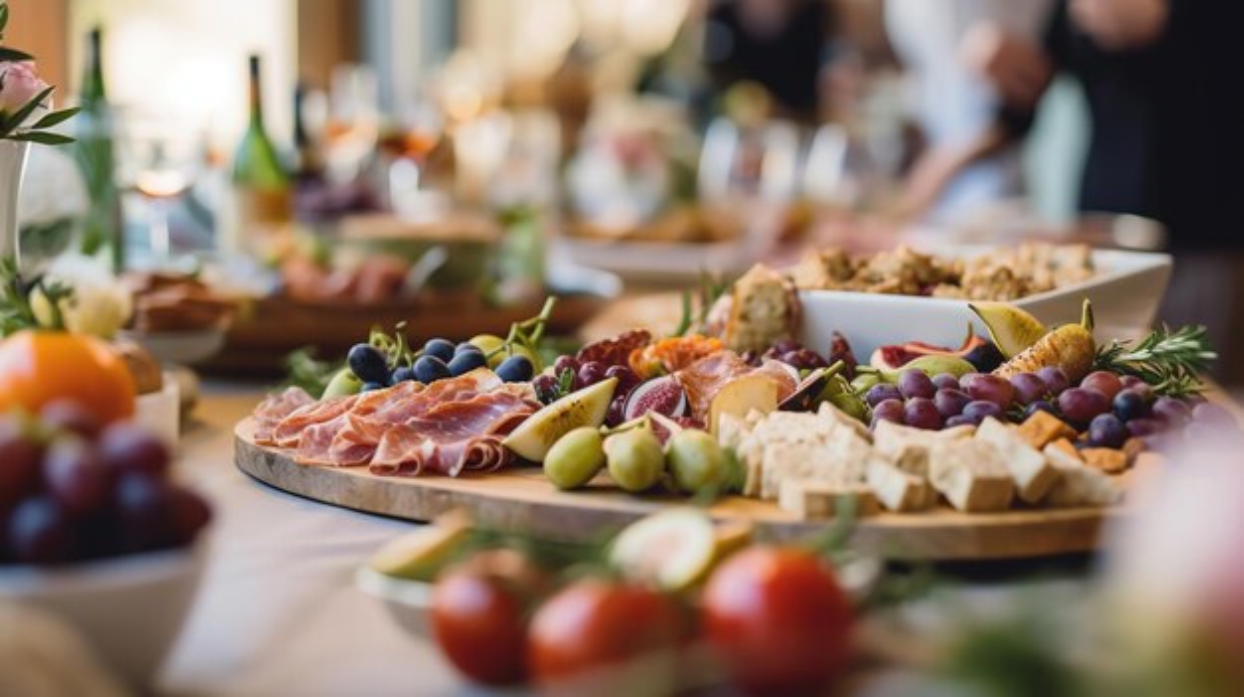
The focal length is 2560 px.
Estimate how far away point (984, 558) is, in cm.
206.2
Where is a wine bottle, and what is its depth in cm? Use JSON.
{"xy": [98, 159], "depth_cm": 312.5}
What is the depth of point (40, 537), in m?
1.705
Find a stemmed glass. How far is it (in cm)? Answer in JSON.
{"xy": [161, 179], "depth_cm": 312.3}
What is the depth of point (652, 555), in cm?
181.5
